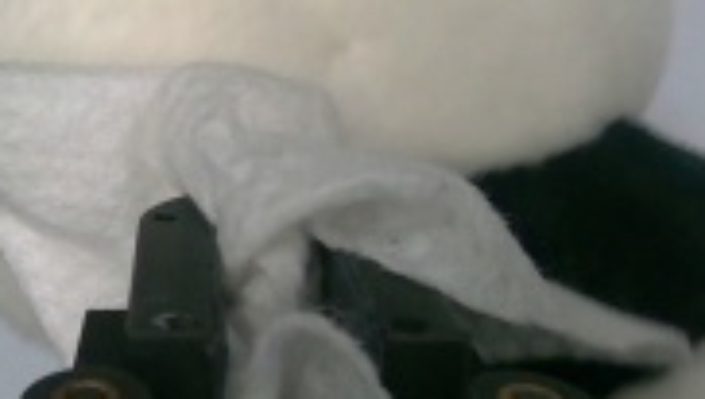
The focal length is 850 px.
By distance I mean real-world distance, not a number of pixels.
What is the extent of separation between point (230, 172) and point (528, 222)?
51 mm

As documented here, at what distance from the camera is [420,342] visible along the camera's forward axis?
79mm

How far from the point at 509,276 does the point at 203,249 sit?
35 millimetres

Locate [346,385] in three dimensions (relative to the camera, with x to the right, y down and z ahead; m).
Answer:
(-0.001, 0.017, 0.081)

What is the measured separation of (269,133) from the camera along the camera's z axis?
0.105m

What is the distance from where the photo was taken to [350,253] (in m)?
0.095

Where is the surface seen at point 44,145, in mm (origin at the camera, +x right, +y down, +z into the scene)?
(-42, -7, 110)

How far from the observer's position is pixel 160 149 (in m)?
0.108

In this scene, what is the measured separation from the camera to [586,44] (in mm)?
147

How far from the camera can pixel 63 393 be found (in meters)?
0.067

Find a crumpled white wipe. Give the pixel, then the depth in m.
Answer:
(129, 160), 0.110 m

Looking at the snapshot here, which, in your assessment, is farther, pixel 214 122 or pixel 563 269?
pixel 563 269

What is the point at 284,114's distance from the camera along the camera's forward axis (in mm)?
109

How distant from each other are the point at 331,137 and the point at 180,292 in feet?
0.125

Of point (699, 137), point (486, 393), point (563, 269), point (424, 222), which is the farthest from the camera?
point (699, 137)

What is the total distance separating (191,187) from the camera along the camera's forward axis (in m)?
0.103

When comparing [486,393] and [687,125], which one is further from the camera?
[687,125]
